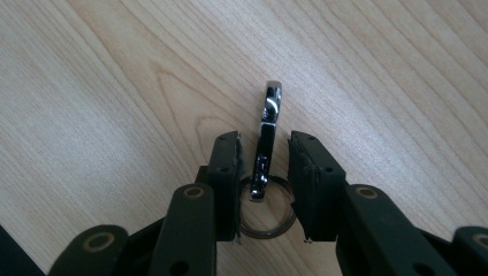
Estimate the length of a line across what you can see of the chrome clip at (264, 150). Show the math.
Real size ≈ 4.4 cm
Edges: (256, 200), (276, 82)
Apparent size = √((276 − 256)² + (200 − 82)²) = 120 px
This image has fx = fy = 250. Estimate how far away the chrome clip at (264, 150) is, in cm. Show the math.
Depth = focal length × real size ÷ apparent size = 250 × 4.4 ÷ 120 = 9.2 cm
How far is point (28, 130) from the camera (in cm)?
11.2
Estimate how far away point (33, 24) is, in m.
0.112
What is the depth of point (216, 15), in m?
0.111
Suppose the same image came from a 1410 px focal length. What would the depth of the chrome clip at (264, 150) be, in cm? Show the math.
Depth = focal length × real size ÷ apparent size = 1410 × 4.4 ÷ 120 = 51.7 cm
